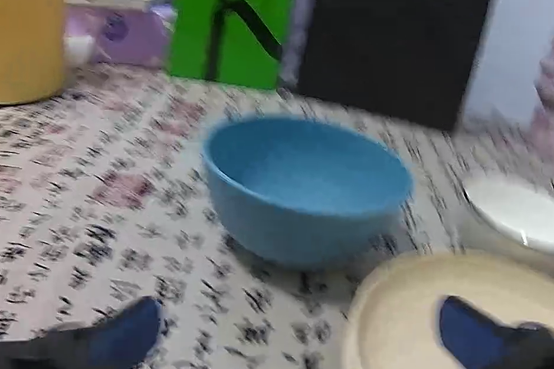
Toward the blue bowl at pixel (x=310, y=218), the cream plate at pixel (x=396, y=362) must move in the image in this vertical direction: up.
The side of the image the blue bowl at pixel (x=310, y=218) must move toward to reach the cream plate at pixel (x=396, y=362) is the right.
